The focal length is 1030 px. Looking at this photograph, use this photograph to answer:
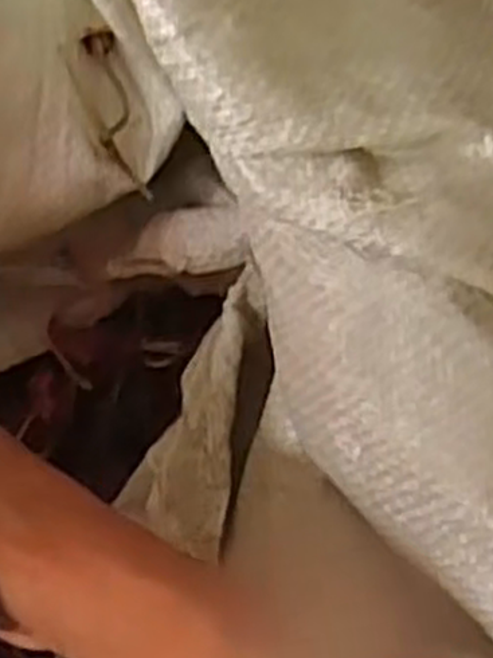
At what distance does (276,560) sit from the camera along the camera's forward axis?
34.2 centimetres

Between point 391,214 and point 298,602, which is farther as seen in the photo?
point 298,602

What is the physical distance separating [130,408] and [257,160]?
16.6 cm

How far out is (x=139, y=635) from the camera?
0.273m

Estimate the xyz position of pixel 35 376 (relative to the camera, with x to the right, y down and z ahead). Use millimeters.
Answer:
(-93, 22, 454)

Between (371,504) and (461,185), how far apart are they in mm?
98

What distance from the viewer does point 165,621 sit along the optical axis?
27.0cm

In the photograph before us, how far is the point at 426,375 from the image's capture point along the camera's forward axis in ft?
0.981

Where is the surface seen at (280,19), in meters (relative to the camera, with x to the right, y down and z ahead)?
(0.010, -0.086, 0.308)

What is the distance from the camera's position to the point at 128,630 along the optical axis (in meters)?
0.274

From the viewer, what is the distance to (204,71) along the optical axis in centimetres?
29.7

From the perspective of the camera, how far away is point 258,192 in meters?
0.306

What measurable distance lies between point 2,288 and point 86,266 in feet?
0.119

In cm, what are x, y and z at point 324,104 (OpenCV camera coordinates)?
(2.2, -6.2, 30.0)

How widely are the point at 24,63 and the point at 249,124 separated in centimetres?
10.8

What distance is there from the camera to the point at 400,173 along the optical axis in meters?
0.303

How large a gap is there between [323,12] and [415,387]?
0.112 meters

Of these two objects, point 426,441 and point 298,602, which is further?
point 298,602

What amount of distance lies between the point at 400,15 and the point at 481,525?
0.507 ft

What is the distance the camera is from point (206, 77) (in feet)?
0.974
